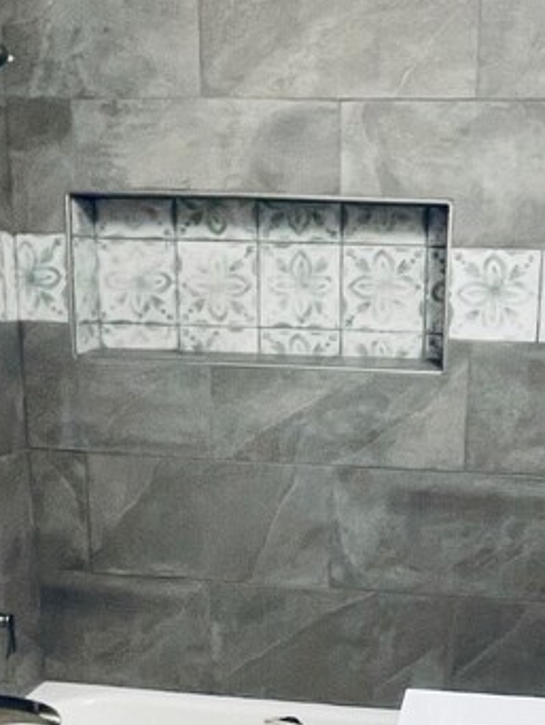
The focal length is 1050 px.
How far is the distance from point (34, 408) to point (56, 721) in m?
0.81

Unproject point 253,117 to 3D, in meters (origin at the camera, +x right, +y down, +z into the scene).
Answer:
(-0.04, -0.55, 2.60)

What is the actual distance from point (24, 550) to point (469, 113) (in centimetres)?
155

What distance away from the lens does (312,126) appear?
101 inches

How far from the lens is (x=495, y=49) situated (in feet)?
8.03

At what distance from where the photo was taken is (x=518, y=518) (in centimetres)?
252

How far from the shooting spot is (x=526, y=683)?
2.54 metres

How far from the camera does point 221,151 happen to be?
8.62 feet

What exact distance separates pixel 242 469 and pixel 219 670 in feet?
1.84

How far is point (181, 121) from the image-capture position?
8.68 ft

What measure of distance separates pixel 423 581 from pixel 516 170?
101 cm

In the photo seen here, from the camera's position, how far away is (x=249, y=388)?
2647mm

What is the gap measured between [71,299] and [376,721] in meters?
1.32

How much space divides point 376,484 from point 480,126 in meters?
0.87

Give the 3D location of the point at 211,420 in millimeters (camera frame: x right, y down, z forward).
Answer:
(-152, 153, 2685)

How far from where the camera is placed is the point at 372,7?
8.22 feet

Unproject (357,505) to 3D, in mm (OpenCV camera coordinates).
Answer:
(213, 360, 2605)

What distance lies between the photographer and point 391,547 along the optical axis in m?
2.59
